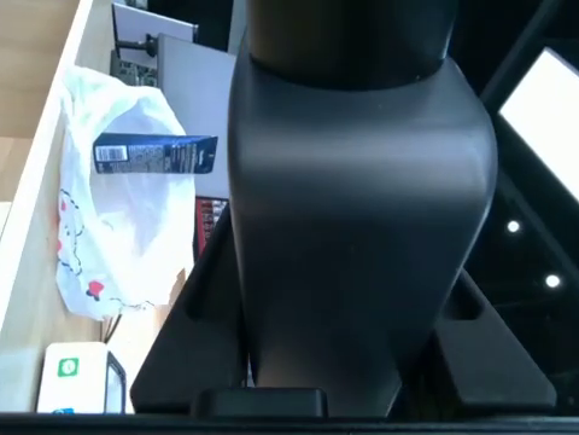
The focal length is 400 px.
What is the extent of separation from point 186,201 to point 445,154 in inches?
25.75

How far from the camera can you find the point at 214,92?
1.147 meters

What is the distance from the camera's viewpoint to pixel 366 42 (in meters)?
0.053

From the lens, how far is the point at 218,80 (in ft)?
3.815

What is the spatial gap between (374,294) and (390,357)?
0.072ft

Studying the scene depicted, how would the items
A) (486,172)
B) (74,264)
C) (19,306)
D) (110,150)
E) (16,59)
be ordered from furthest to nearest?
1. (16,59)
2. (110,150)
3. (74,264)
4. (19,306)
5. (486,172)

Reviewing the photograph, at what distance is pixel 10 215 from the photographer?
1.151 feet

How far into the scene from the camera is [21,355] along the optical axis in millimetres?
347

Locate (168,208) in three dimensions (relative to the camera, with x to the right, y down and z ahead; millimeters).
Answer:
(-203, -16, 666)

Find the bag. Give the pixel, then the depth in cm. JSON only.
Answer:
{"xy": [112, 242], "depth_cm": 45.4}

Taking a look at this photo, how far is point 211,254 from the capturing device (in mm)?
95

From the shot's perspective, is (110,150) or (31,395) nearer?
(31,395)

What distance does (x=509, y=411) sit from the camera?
6.6 centimetres

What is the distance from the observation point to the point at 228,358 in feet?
0.240

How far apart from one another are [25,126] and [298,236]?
132.1 centimetres

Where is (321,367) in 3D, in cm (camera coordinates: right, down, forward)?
(0.7, 3.1, 8.2)

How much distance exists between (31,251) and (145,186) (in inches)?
11.92

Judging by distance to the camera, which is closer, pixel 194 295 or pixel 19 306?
pixel 194 295
